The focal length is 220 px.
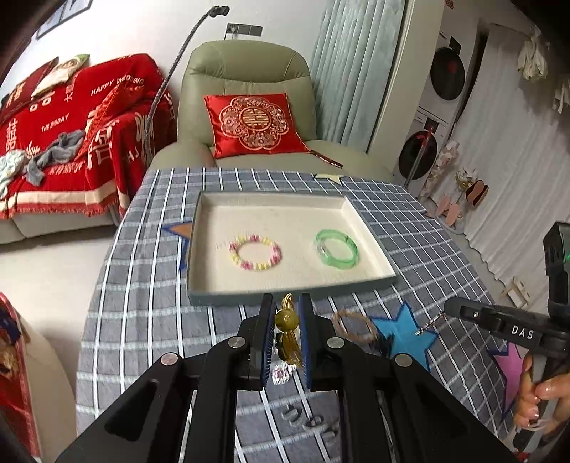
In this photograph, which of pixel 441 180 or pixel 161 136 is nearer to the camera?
pixel 161 136

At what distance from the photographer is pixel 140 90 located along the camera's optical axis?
0.80 metres

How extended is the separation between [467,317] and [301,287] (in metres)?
0.19

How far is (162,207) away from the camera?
1.203 feet

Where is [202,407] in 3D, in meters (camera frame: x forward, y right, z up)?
(0.042, -0.022, -0.043)

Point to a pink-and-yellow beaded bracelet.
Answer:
[255,252]

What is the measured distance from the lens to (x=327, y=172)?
799 millimetres

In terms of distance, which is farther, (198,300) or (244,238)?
(244,238)

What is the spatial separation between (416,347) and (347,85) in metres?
1.26

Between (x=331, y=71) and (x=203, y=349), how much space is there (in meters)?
1.51

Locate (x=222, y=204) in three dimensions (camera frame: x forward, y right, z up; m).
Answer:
(0.387, -0.120, 0.071)

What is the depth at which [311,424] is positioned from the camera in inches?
6.63

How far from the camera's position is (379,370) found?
62mm

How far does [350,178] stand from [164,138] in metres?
1.15

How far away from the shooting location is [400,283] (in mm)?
335

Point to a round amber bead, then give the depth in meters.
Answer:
(287, 318), 0.113 meters

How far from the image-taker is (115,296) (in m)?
0.22

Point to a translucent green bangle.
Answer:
[336,249]

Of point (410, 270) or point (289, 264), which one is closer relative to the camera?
point (289, 264)

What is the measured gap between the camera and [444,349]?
248mm
